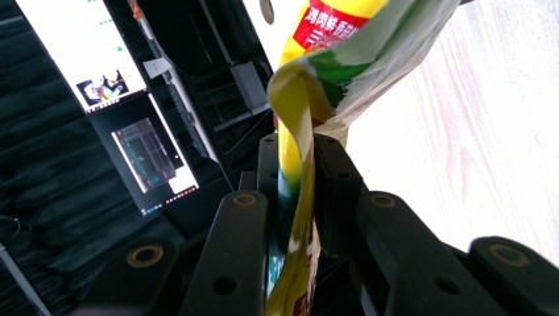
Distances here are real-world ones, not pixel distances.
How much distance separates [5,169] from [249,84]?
1.659m

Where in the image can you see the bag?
[330, 40]

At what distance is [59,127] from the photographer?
186.9cm

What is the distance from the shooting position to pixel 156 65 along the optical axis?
1.259m

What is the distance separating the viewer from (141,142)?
1620 millimetres

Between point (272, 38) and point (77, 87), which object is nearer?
point (272, 38)

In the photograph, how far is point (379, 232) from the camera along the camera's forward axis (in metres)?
0.064

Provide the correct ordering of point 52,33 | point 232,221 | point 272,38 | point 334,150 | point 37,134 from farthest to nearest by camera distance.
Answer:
point 37,134, point 52,33, point 272,38, point 334,150, point 232,221

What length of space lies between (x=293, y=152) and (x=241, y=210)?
0.020m

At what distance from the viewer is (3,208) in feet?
6.023

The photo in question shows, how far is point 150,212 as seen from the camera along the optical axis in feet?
5.510

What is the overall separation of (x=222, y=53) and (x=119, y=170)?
2.994 feet

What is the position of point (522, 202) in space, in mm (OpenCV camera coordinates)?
(206, 37, 241)

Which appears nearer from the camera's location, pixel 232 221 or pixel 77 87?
pixel 232 221

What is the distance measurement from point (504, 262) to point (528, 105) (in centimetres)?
20.7

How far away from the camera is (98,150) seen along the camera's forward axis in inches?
76.42

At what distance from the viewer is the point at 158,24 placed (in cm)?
108.3

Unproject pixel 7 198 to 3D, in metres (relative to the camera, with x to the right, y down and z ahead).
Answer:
(-1.759, 0.259, 1.837)
